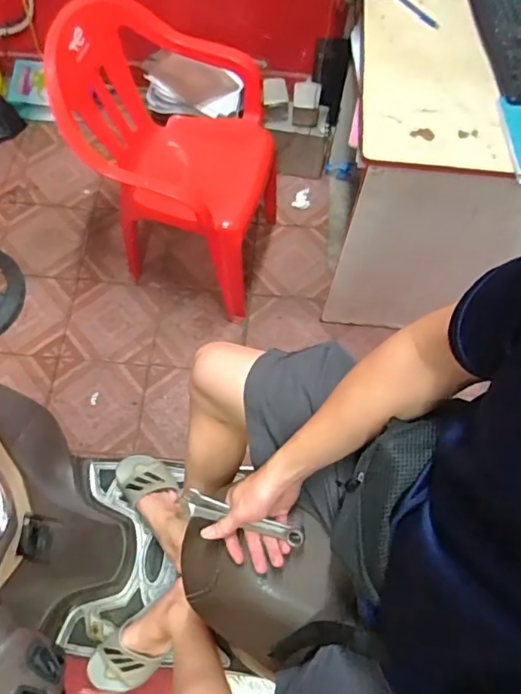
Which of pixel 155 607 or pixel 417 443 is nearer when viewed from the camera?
pixel 417 443

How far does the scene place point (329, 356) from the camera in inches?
28.66

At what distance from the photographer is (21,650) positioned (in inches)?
17.11

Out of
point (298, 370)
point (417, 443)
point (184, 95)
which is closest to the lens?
point (417, 443)

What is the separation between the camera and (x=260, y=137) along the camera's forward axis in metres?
1.535

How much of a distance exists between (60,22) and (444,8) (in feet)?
2.936

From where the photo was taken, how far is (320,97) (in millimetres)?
1809

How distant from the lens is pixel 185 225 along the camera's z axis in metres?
1.469

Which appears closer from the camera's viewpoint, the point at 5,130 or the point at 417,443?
the point at 417,443

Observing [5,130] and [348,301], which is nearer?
[348,301]

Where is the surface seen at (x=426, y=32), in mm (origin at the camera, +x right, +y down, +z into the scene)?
(381, -721, 1268)

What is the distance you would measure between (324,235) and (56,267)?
96.2cm

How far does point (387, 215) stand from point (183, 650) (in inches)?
40.55

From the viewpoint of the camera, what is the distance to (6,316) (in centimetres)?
170.7

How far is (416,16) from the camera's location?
1286 millimetres

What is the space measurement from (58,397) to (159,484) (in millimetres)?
719

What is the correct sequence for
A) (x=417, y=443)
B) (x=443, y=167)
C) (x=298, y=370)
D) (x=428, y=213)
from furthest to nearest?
(x=428, y=213) → (x=443, y=167) → (x=298, y=370) → (x=417, y=443)

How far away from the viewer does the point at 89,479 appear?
44.98 inches

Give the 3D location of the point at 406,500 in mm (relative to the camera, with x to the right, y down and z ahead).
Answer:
(133, 140, 485)

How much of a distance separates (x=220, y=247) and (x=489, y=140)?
702 millimetres

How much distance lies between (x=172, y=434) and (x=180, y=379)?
17.9cm

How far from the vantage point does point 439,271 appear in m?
1.507

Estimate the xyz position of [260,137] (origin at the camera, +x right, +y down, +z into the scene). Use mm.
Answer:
(-2, -592, 1534)
